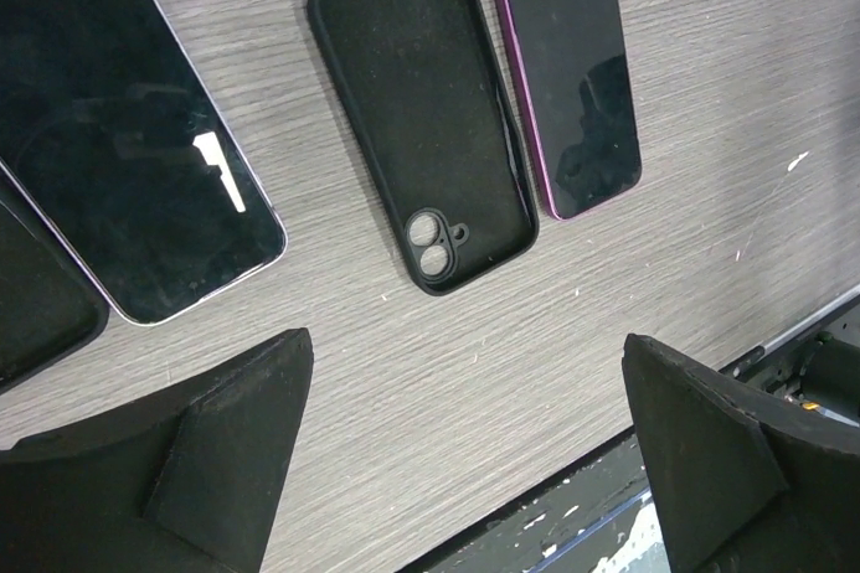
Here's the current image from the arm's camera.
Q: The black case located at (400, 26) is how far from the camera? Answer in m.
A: 0.235 meters
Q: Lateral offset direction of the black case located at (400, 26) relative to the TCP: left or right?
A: Left
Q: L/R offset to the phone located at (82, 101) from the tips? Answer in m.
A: Left: 0.134 meters
